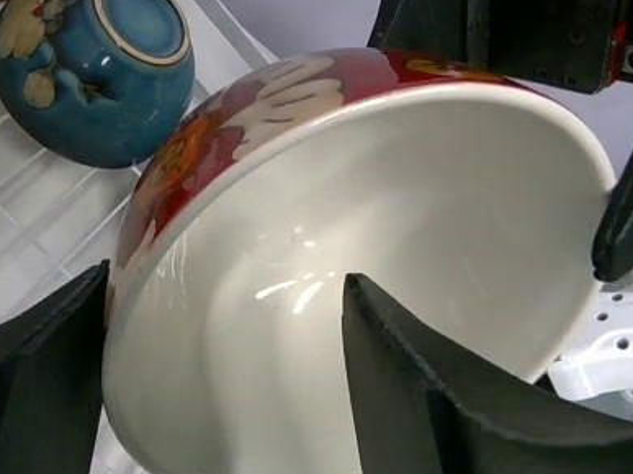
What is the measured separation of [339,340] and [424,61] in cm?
8.5

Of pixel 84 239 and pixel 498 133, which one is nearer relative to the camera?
pixel 498 133

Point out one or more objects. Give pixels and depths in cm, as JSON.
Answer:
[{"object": "blue bowl", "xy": [95, 58], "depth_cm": 31.6}]

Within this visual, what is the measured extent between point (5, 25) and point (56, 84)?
1.86 inches

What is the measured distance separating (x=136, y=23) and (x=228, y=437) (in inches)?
9.89

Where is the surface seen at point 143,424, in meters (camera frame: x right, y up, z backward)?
(-0.036, -0.039, -0.133)

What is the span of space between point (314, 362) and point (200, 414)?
36mm

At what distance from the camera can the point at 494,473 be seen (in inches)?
2.39

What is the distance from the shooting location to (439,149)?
0.141m

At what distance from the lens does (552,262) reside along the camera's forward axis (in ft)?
0.505

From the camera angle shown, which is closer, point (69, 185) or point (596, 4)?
point (596, 4)

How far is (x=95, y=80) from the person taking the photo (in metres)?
0.320

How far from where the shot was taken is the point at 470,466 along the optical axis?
67 millimetres

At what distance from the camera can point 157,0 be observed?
0.350m

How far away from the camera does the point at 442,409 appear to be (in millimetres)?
78

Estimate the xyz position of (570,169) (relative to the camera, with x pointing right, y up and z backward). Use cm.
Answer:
(5.0, 1.4, -13.1)

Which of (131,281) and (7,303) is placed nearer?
(131,281)

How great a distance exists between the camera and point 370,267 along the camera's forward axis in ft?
0.572
